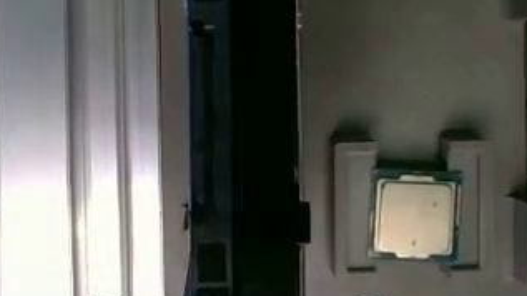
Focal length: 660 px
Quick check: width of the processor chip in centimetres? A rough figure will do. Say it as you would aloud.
Three centimetres

